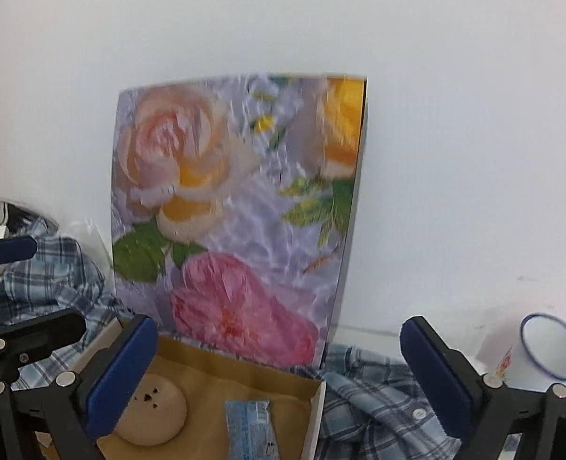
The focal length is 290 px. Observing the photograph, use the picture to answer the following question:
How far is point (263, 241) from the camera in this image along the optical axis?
26.9cm

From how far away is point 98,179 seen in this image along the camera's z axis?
37.4 cm

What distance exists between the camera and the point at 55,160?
39.1cm

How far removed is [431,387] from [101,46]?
1.568 feet

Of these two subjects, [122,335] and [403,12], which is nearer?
[122,335]

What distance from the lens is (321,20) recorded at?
221 millimetres

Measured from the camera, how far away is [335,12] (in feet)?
0.70

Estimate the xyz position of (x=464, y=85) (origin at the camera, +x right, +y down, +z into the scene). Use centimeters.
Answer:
(17.1, -13.6, 20.9)

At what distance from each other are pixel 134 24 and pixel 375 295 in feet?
1.49

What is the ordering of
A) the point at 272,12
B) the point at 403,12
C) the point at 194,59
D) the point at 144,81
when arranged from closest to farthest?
1. the point at 403,12
2. the point at 272,12
3. the point at 194,59
4. the point at 144,81

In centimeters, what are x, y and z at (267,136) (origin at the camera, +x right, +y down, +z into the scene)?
(-1.3, -8.3, 24.9)

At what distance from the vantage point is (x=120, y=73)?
0.29 meters

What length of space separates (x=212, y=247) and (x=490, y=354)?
1.326ft

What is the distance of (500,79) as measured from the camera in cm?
19.2

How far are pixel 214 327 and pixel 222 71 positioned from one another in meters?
0.28

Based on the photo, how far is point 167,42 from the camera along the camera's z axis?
264mm

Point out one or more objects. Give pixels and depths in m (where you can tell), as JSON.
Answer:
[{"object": "floral rose panel", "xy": [236, 221], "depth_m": 0.274}, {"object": "blue plaid shirt", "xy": [377, 419], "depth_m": 0.199}, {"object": "white enamel mug", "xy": [546, 357]}, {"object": "open cardboard box", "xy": [306, 433]}, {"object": "light blue soft packet", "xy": [251, 440], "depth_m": 0.188}]
